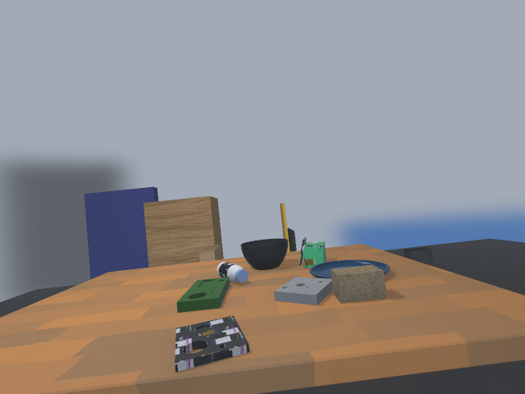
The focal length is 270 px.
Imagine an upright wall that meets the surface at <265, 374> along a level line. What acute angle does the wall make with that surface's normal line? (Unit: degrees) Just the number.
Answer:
90
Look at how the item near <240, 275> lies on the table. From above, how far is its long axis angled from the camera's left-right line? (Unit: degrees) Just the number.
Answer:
58
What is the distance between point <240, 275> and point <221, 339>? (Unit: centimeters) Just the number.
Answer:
28.5
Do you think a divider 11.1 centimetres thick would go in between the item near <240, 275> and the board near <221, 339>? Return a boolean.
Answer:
true
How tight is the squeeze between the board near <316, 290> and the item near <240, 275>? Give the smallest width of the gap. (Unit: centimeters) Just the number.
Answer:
12.3
